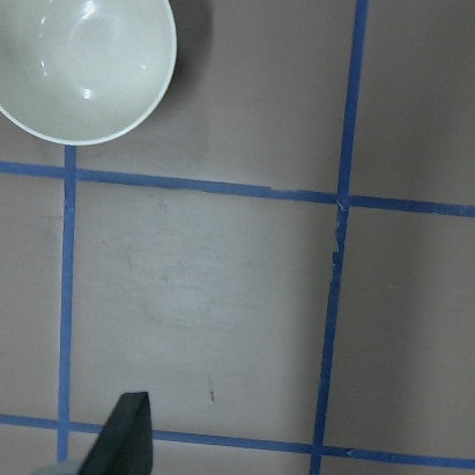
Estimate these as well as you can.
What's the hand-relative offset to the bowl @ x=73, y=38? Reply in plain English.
Looks like 18.0 cm to the left, 16.7 cm up and 30.9 cm forward.
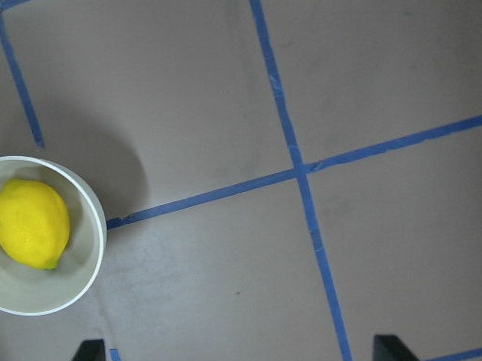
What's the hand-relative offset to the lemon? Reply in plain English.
Looks like 17.2 cm to the left, 0.3 cm up and 24.4 cm forward.
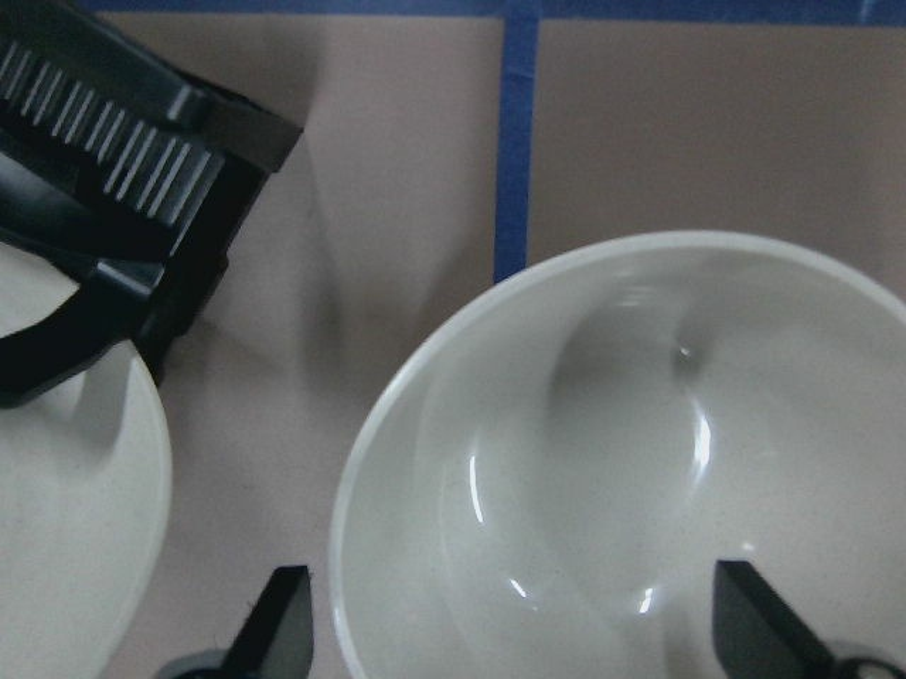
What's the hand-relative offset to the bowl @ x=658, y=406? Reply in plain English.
Looks like 5.2 cm to the right, 3.1 cm up and 5.5 cm forward.
